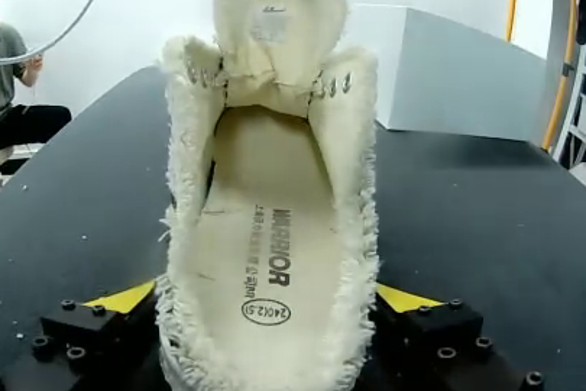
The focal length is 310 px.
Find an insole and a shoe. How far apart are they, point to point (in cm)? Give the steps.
Insole: pixel (265, 257), depth ≈ 12.0 cm
Shoe: pixel (268, 286), depth ≈ 10.8 cm
Gap across the image ≈ 0.8 cm
Depth gap = 12.0 - 10.8 = 1.2 cm
Straight-line distance = sqrt(gap across the image^2 + depth gap^2) = sqrt(0.8^2 + 1.2^2) = 1.4 cm
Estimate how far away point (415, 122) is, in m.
0.326
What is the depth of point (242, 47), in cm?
15.4
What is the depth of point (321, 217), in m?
0.138
